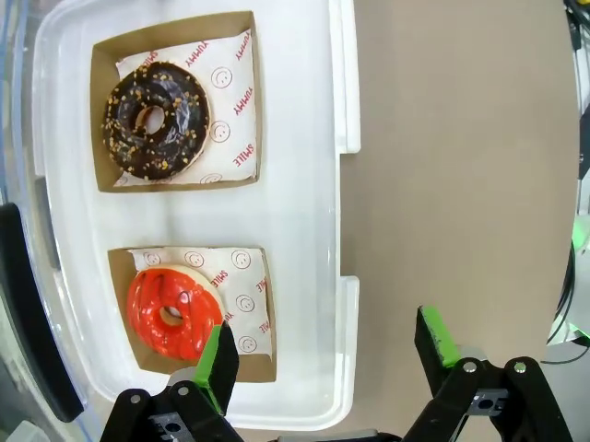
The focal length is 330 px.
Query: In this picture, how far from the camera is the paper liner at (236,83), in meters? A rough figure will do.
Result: Approximately 0.25 meters.
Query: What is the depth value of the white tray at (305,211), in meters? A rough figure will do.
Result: 0.27 meters from the camera.
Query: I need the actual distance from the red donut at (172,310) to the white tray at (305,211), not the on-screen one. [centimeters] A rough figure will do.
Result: Best guess: 15 centimeters.
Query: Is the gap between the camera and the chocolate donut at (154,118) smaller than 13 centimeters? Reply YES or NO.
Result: NO
